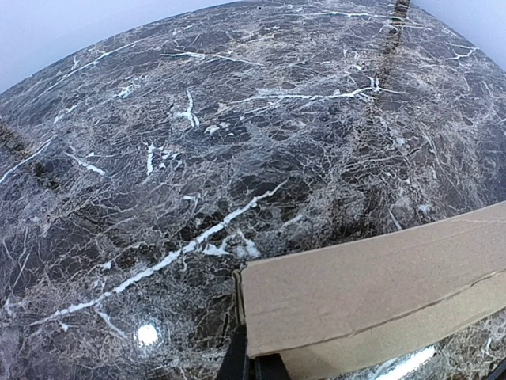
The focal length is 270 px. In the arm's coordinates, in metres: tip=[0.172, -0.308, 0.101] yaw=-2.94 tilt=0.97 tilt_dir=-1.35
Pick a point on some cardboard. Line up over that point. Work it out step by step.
Cardboard: pixel (350, 306)
Spot straight below the gripper: (256, 337)
Offset right in the image ≈ 0.033 m
Offset up in the image ≈ 0.007 m
Image right, in the arm's axes = (cos(yaw), sin(yaw)) = (cos(-2.94), sin(-2.94)) = (-0.980, -0.200)
Image up, in the arm's axes = (-sin(yaw), cos(yaw)) = (0.200, -0.980)
Move = offset right × image right + offset up × image up = 0.033 × (-0.980, -0.200) + 0.007 × (0.200, -0.980) = (-0.031, -0.013) m
New position = tip + move = (0.172, -0.308) + (-0.031, -0.013) = (0.141, -0.321) m
Length of the move = √((-0.031)² + (-0.013)²) = 0.034 m
Lined up before moving (within 0.02 m)? 0.034 ≥ 0.02, so no
